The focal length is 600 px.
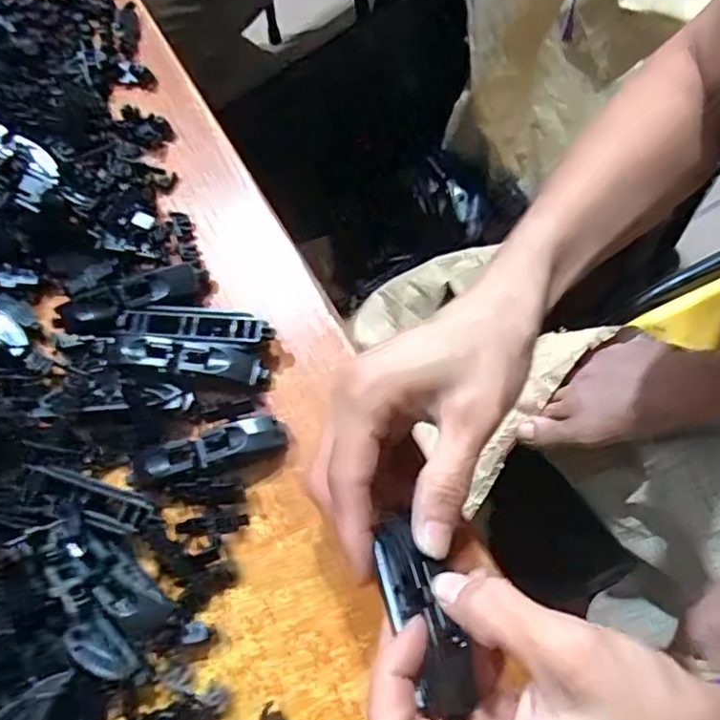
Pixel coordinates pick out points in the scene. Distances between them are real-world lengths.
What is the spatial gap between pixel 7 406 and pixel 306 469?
15.8 centimetres

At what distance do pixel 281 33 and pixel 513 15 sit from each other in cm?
57.6

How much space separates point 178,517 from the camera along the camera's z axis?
0.961 ft

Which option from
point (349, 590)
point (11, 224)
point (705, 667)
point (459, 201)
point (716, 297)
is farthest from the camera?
point (459, 201)

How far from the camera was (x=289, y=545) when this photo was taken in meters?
0.277

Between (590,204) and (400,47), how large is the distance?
61.5 cm

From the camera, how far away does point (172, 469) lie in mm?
283

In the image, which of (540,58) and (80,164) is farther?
(540,58)

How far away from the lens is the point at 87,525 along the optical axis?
28.0 cm

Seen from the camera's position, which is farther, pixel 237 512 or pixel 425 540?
pixel 237 512

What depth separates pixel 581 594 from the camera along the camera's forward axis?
2.084ft

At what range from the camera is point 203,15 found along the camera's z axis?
65.7 cm

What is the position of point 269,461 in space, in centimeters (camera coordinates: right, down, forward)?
(-4.3, 5.0, 29.2)

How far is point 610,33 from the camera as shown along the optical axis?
70.2 cm

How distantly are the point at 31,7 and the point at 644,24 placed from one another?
61.5 cm

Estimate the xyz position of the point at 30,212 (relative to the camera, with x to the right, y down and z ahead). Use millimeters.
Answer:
(-174, -77, 340)

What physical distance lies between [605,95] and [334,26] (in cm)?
63.7

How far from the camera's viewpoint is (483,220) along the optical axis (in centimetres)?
88.8

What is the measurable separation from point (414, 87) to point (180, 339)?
2.182ft

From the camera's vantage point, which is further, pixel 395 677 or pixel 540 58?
pixel 540 58

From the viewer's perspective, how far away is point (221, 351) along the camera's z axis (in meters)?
0.300

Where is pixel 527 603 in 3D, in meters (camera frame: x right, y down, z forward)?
(0.053, 0.076, 0.178)

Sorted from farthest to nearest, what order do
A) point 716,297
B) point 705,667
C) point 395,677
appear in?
point 716,297, point 705,667, point 395,677
